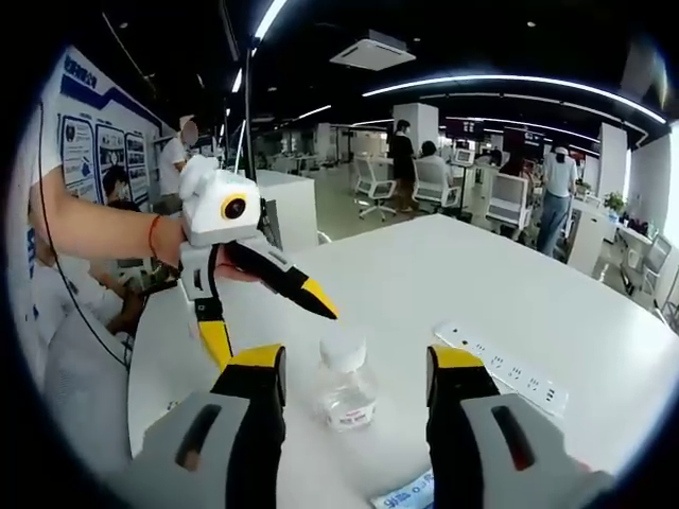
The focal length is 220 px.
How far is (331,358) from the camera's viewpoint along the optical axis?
135 mm

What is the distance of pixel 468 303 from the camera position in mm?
423

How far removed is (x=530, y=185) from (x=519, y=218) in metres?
0.534

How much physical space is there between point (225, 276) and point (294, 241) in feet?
6.381

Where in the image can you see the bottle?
[346,380]

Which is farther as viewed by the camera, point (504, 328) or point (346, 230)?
point (346, 230)

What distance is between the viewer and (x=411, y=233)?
2.569ft

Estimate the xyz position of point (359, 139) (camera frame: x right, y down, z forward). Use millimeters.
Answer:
(173, -2593, 4995)

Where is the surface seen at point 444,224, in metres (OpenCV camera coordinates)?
(0.383, -0.091, 0.875)

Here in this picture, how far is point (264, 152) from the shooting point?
464.6cm

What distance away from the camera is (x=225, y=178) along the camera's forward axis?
0.170 metres

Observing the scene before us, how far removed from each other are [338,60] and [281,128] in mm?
2535

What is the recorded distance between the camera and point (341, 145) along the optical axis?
502.5 centimetres

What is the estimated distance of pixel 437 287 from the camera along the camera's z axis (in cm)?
48.4

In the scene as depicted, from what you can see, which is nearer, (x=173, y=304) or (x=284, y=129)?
(x=173, y=304)

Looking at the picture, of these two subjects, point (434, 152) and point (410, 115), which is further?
point (410, 115)

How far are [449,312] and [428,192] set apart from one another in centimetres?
264.5

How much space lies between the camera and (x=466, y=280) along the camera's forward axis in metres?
0.501
